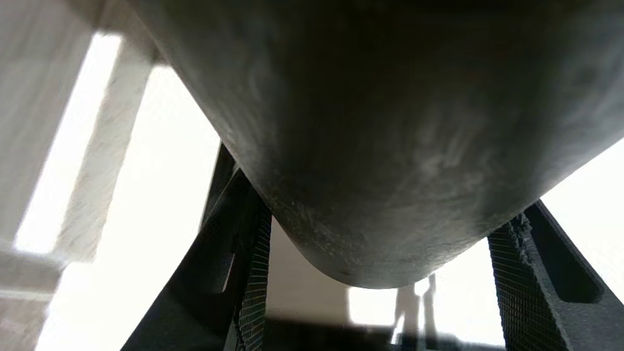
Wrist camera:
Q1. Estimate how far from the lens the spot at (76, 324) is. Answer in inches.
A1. 9.2 inches.

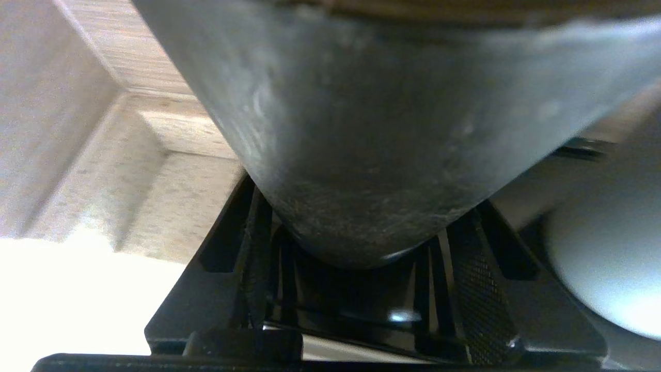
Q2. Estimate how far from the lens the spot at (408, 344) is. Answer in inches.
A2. 4.4 inches.

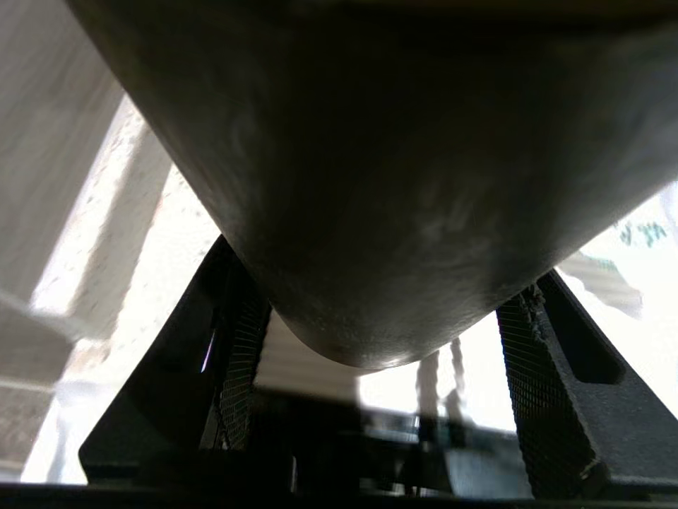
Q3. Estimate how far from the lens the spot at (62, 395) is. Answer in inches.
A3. 8.3 inches.

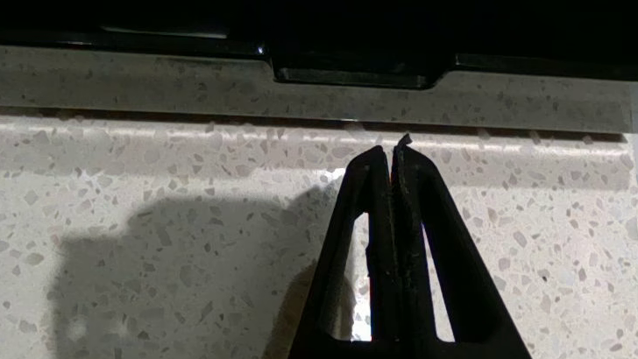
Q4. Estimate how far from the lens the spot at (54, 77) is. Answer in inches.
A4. 5.8 inches.

